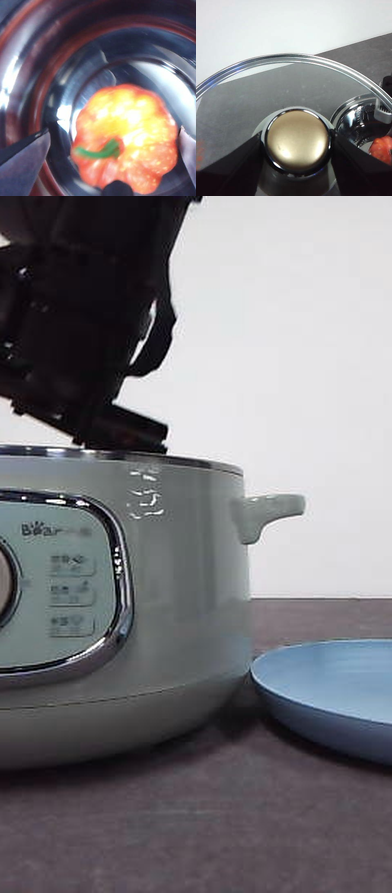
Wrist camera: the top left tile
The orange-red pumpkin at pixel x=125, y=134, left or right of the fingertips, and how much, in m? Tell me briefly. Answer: Best guess: 0.007m right.
